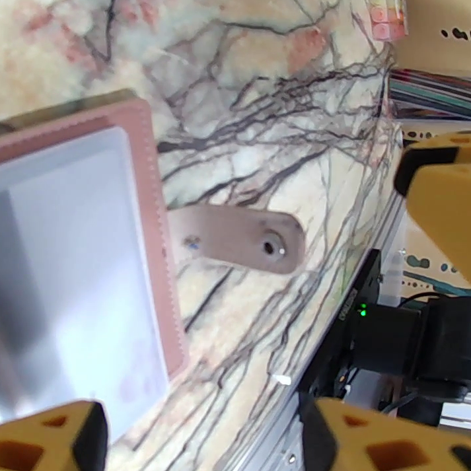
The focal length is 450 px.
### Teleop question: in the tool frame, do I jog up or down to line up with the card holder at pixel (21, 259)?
Go up.

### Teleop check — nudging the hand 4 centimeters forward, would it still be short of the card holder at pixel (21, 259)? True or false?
false

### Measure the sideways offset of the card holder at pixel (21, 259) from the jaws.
From here, 3.6 centimeters left.

